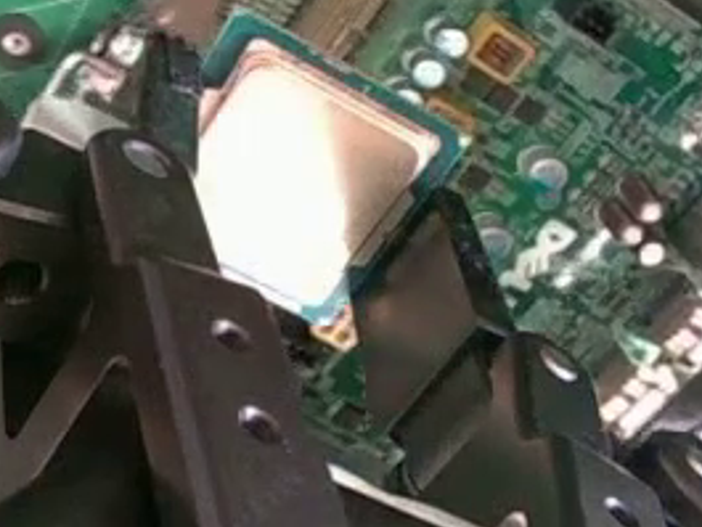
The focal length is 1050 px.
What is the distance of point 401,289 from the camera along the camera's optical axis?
153 millimetres

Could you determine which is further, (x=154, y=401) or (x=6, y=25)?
(x=6, y=25)

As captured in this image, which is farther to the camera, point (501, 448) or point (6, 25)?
point (6, 25)

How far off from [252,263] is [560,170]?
0.093 m

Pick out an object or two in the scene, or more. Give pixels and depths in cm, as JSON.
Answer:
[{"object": "cpu", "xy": [321, 149], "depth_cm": 14.9}]

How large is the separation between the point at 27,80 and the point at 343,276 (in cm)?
8.7

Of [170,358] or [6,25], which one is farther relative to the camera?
[6,25]

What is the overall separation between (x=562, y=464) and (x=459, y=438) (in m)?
0.023

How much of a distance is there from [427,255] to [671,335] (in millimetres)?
120

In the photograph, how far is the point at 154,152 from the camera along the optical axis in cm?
11.5

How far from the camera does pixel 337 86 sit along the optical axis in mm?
145

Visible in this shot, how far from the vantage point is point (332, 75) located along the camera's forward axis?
144 mm

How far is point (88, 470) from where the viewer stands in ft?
0.255

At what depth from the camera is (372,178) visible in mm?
154

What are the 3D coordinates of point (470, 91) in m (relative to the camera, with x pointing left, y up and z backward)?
(-0.024, 0.035, -0.218)

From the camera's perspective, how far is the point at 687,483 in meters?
0.127

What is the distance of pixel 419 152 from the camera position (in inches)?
5.98

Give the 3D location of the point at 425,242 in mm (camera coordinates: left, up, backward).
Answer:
(-10, 3, -153)
